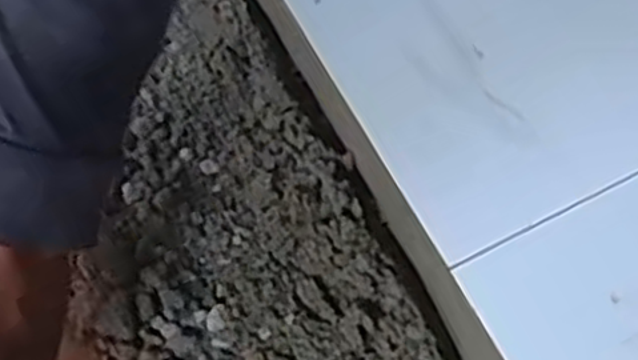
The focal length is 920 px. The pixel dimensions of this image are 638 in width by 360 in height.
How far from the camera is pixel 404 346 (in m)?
0.50

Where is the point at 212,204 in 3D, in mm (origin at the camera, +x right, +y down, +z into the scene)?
(-63, 15, 538)

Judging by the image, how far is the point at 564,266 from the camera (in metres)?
0.46

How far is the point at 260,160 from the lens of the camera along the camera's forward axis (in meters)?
0.54

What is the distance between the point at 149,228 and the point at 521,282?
214 millimetres

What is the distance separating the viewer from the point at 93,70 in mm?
352

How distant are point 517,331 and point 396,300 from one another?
7.6cm

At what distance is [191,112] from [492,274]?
0.21 m

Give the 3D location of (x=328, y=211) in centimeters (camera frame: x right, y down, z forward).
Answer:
(0.5, 1.8, 52.2)

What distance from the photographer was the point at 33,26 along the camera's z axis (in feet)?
1.09

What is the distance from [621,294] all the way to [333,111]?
631mm

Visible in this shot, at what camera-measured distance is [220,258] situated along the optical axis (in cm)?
52.5

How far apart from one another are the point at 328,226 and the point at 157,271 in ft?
0.33

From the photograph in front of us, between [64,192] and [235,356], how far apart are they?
0.18 meters

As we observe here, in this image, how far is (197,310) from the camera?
0.51 m

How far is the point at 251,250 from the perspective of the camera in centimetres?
52.7

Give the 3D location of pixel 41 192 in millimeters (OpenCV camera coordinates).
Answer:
(-105, 5, 344)

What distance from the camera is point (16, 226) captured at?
1.132 feet
